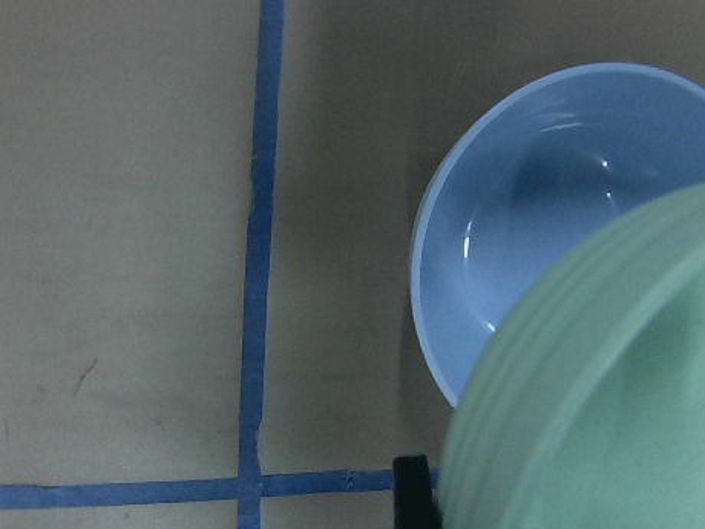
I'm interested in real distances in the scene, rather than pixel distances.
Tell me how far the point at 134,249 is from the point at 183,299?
0.096 ft

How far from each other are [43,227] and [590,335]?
0.247 metres

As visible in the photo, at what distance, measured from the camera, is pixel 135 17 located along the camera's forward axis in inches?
11.30

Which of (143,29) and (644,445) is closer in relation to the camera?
(644,445)

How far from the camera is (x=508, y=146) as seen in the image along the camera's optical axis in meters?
0.294

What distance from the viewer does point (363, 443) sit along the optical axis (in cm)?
33.1

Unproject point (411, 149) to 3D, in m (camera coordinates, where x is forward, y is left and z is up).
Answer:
(0.313, -0.026, 0.051)

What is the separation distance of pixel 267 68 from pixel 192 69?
1.20 inches

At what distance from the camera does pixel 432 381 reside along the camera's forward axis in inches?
13.07

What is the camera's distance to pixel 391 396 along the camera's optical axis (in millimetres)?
330

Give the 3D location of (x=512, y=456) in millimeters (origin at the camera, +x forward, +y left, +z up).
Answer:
(112, -25, -30)

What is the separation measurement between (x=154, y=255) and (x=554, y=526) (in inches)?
7.95

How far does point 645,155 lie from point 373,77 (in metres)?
0.121

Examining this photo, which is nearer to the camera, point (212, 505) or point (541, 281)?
point (541, 281)

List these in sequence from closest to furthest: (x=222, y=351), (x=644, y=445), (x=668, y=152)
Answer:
(x=644, y=445)
(x=668, y=152)
(x=222, y=351)

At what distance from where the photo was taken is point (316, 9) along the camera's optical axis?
298mm

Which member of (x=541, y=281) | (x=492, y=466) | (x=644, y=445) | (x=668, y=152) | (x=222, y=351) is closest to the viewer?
(x=492, y=466)

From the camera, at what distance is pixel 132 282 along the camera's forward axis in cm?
30.3

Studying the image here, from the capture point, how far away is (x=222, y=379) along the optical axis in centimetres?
31.6

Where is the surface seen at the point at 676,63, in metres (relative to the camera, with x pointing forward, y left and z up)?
(0.328, -0.153, 0.095)

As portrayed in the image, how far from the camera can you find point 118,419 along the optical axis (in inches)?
12.26

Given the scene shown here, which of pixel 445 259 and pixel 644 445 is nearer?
pixel 644 445
